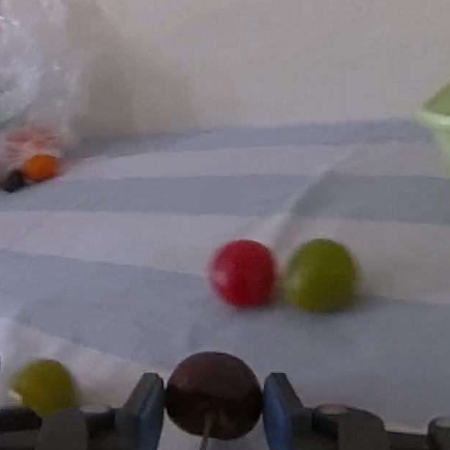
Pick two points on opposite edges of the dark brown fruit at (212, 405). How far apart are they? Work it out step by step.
Actual size ~ 2.2 cm
Edges: (208, 437), (220, 352)
Apparent size = sqrt((220 - 208)**2 + (437 - 352)**2) = 86 px
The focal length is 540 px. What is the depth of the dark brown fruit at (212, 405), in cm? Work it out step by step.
Depth = focal length * actual size / apparent size = 540 * 2.2 / 86 = 13.8 cm
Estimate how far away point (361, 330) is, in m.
0.200
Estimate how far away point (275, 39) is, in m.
0.436
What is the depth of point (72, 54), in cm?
53.1
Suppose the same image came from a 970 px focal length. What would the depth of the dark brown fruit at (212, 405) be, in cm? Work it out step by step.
Depth = focal length * actual size / apparent size = 970 * 2.2 / 86 = 24.8 cm
